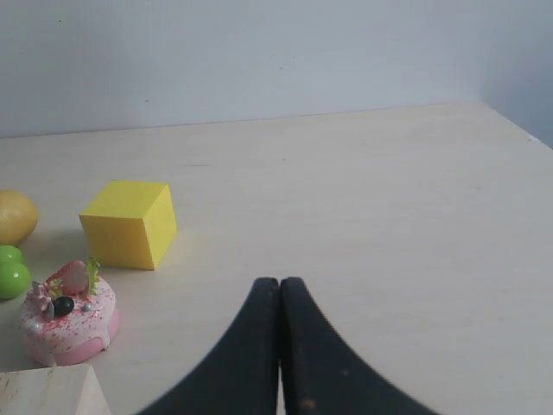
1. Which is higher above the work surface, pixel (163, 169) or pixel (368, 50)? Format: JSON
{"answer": "pixel (368, 50)"}
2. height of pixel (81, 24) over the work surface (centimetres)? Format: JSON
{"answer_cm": 15.3}
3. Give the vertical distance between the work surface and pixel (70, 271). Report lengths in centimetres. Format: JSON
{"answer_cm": 5.5}
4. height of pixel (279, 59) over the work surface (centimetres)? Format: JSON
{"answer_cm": 9.2}
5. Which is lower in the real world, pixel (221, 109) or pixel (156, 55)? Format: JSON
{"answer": "pixel (221, 109)"}
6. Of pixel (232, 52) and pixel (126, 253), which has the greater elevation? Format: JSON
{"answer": "pixel (232, 52)"}
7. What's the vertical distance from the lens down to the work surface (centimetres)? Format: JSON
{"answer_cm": 26.7}
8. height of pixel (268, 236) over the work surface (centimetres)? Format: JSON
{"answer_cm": 0.0}
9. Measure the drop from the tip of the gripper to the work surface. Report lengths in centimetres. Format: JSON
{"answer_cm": 17.5}
